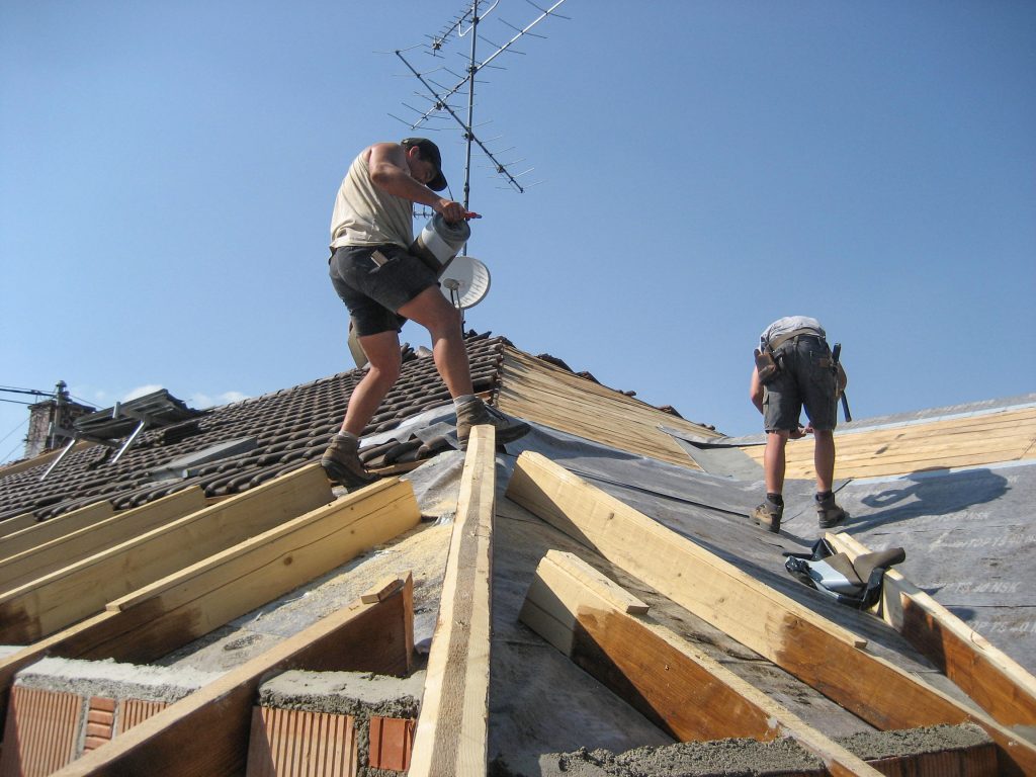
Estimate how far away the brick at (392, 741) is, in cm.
115.4
